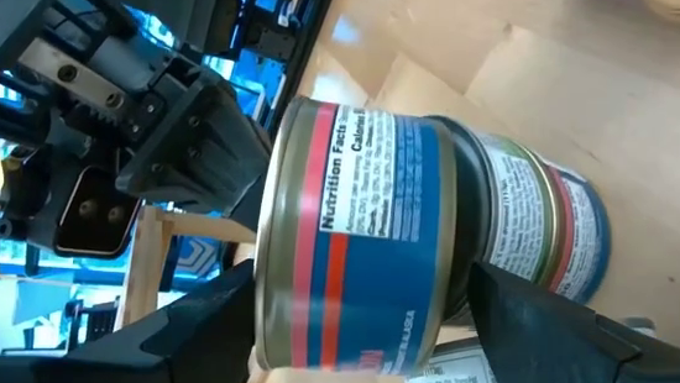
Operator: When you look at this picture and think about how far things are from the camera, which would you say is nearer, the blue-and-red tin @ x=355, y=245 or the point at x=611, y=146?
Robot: The blue-and-red tin @ x=355, y=245
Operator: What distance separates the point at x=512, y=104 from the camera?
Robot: Approx. 221 mm
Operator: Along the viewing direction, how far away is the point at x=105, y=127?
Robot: Approx. 163 mm
